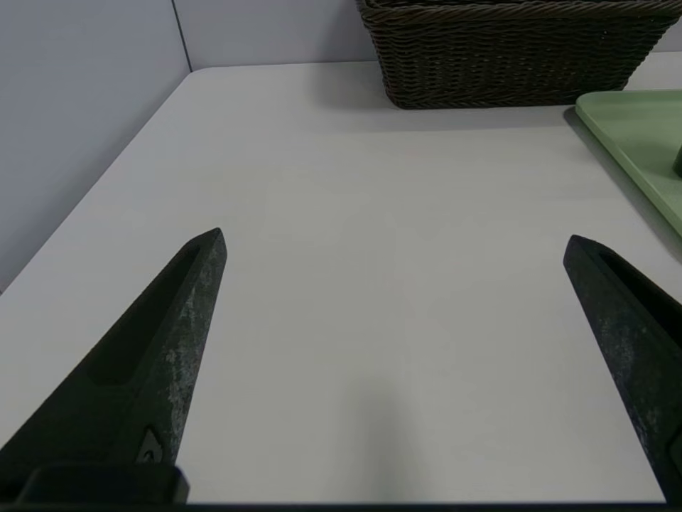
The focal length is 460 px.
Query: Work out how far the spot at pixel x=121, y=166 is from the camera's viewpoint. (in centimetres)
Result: About 40.4cm.
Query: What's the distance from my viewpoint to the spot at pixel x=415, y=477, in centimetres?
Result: About 18.2cm.
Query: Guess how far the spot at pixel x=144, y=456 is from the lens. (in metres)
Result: About 0.073m.
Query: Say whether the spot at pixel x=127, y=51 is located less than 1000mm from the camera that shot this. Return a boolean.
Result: True
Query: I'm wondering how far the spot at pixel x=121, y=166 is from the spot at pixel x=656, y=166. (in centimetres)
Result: About 43.9cm.
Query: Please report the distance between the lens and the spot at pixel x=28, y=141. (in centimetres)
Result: About 33.4cm.
